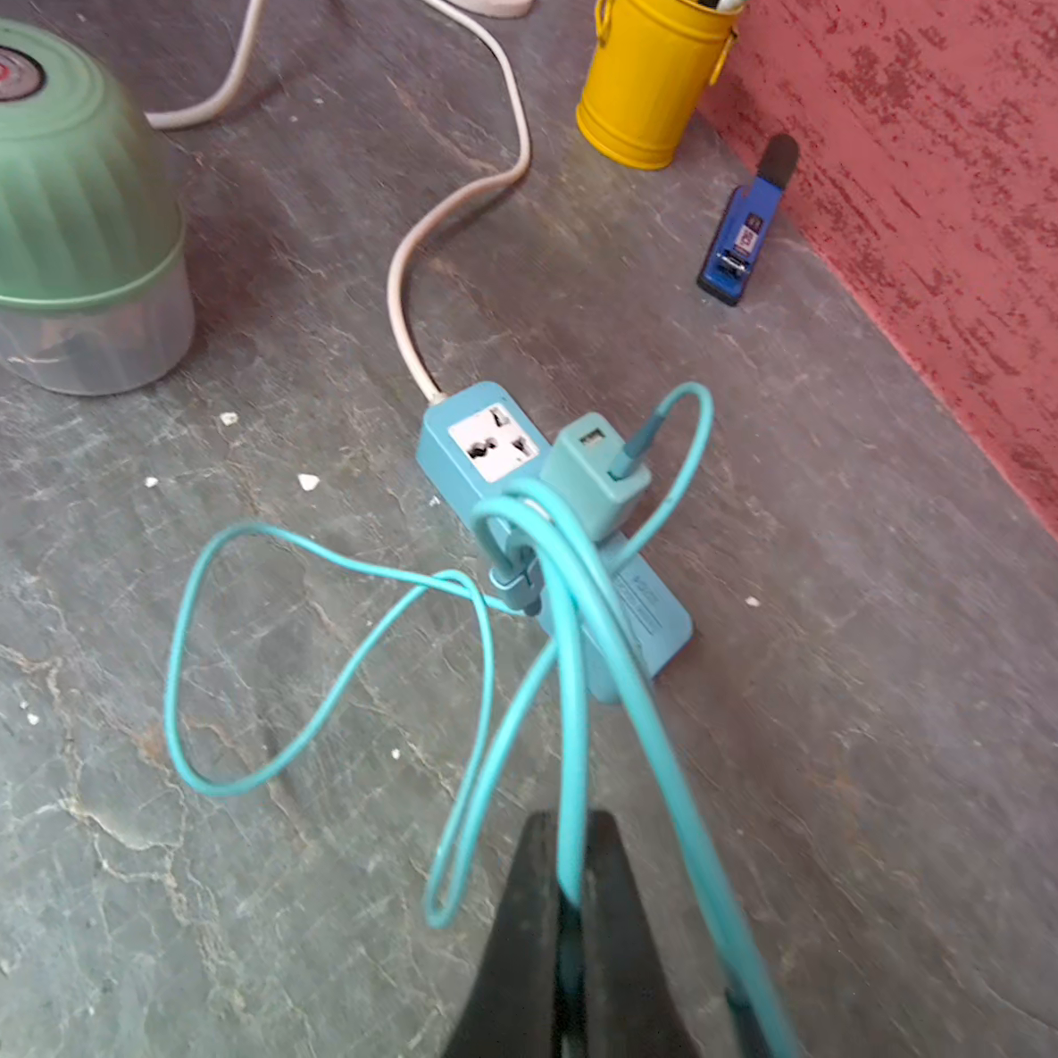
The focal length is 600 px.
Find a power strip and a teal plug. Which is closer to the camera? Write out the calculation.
Power strip: pixel (479, 442), depth ≈ 29.3 cm
Teal plug: pixel (580, 468), depth ≈ 25.2 cm
Compare the depths: 25.2 < 29.3
Closer to the camera: teal plug
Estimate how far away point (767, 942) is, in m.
0.257
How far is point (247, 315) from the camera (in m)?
0.320
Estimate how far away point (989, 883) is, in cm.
30.5
